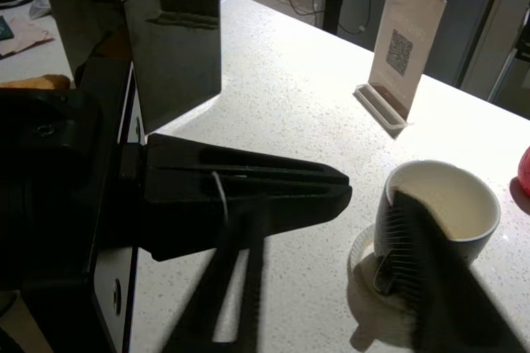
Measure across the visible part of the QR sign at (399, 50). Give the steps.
Actual size ≈ 4.1 cm
Edges: (395, 69), (403, 36)
Size in pixels = √((403 − 395)² + (69 − 36)²) = 34 px
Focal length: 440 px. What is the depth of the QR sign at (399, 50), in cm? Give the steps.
Distance from the camera = focal length × actual size / size in pixels = 440 × 4.1 / 34 = 53.1 cm
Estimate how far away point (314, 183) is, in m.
0.170
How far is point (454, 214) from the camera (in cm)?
36.5
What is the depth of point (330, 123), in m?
0.575
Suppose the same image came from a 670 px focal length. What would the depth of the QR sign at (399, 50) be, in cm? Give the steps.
Distance from the camera = focal length × actual size / size in pixels = 670 × 4.1 / 34 = 80.8 cm
